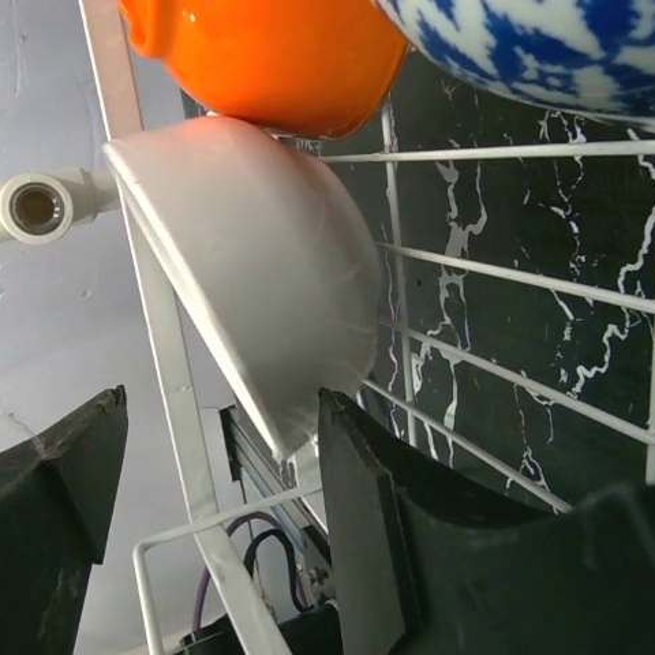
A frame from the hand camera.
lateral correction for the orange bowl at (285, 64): Right: 1.8 centimetres.
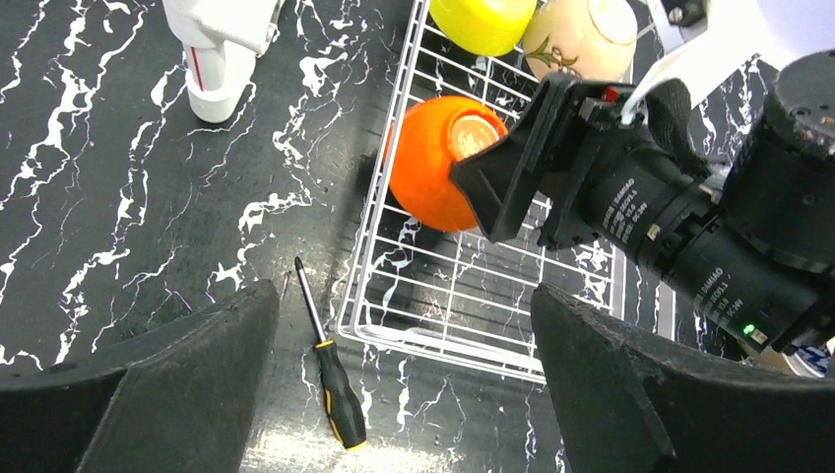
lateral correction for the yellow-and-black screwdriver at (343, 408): Left: 4.8 centimetres.
